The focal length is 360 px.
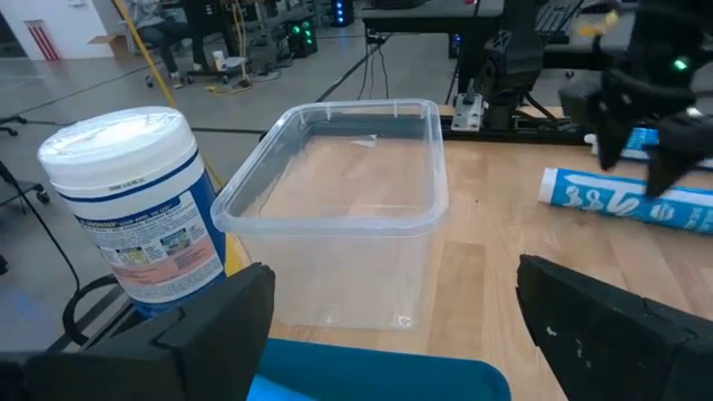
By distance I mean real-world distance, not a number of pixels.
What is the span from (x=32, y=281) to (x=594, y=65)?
2.40 meters

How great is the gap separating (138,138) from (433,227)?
224mm

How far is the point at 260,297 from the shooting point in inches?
3.62

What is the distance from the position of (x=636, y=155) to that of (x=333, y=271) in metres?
0.53

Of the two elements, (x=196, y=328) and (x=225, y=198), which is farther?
(x=225, y=198)

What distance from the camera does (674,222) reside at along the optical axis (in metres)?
0.42

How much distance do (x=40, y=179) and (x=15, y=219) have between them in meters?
0.38

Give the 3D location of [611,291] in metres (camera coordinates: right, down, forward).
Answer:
(0.055, 0.019, 0.078)

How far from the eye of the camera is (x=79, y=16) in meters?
4.88

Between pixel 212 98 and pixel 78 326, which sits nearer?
pixel 78 326

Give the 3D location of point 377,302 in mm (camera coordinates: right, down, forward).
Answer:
(16, 89, 329)

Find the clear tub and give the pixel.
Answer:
[333, 212]

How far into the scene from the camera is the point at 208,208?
12.42 inches

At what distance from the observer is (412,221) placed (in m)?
0.26

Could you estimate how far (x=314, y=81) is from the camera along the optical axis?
3.79 meters

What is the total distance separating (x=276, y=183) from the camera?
38.9cm

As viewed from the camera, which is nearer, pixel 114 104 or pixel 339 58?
pixel 114 104

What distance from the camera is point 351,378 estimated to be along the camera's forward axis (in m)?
0.28
